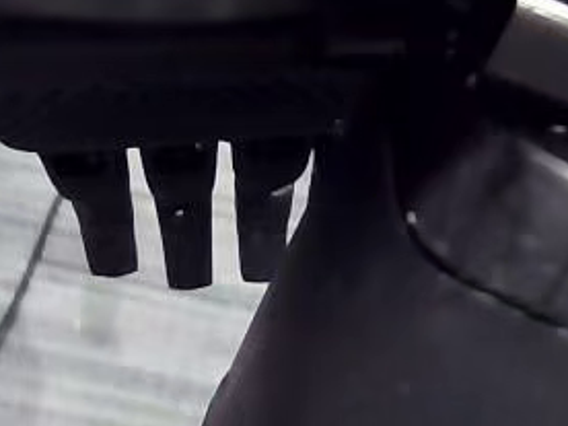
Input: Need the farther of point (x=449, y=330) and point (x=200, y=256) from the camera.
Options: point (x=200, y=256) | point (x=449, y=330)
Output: point (x=200, y=256)
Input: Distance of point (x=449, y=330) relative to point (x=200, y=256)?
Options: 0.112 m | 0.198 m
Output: 0.112 m
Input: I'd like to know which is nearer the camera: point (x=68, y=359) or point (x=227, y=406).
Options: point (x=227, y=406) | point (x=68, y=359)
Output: point (x=227, y=406)
